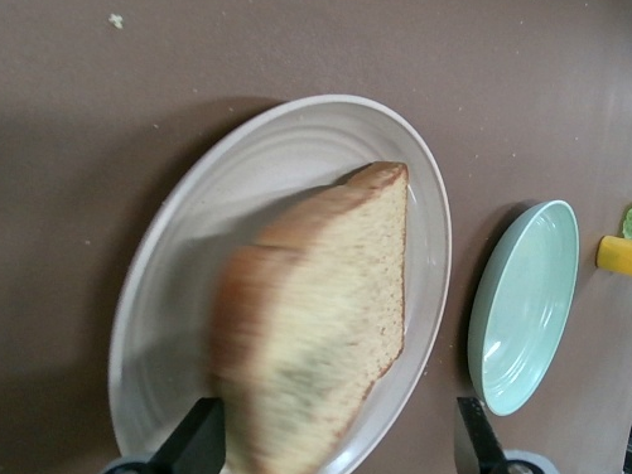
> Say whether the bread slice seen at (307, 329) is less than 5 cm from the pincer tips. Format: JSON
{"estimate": true}
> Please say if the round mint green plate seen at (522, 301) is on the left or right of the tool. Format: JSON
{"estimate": "right"}
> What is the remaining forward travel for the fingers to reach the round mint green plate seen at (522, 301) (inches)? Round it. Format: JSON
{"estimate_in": 12}
